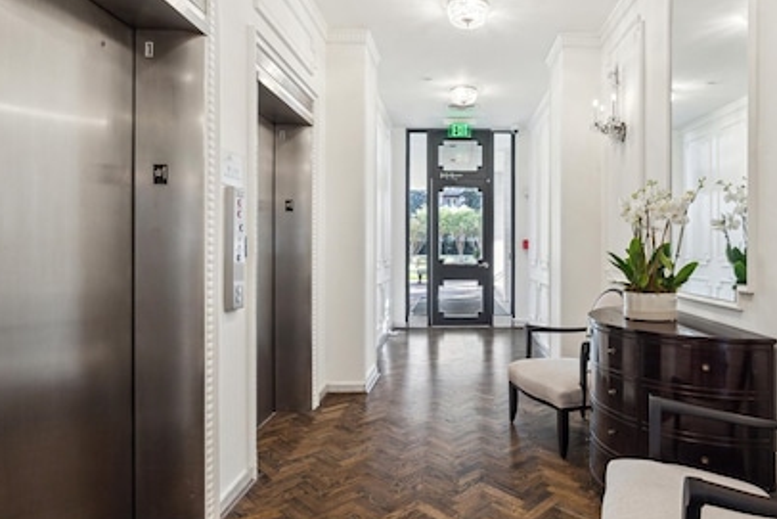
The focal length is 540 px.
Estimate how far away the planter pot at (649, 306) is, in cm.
281.8
